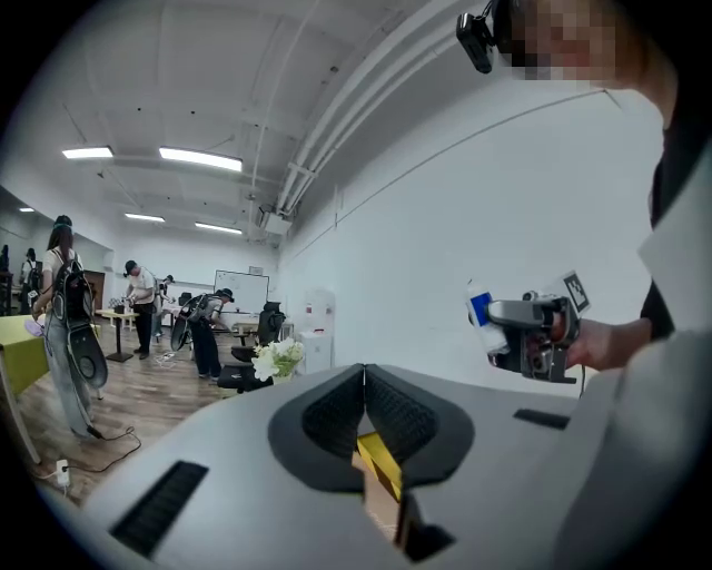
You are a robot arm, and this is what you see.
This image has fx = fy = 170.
the spot at pixel <416, 154> vs the spot at pixel <325, 247> nearer camera: the spot at pixel <416, 154>
the spot at pixel <486, 202>/the spot at pixel <250, 305> farther from lens: the spot at pixel <250, 305>
camera range to the spot at pixel <413, 176>: 107.4 cm
estimated depth of the spot at pixel <393, 340>: 108.9 cm
the spot at pixel <346, 160> camera range: 201.6 cm
